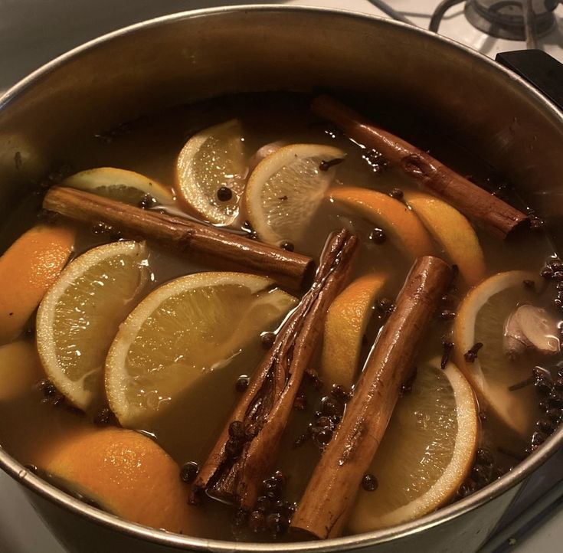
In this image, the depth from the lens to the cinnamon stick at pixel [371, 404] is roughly 25.7 centimetres.
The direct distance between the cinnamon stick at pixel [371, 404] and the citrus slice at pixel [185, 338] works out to 5.4 centimetres.
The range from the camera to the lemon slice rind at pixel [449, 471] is 25.2 centimetres.
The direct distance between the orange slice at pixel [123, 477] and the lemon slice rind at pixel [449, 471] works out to 8.1 centimetres.
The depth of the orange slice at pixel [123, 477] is 24.4 centimetres.
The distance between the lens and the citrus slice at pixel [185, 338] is 27.2 centimetres.
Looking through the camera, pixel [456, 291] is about 29.0 centimetres away.
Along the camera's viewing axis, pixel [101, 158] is 33.2 centimetres out.
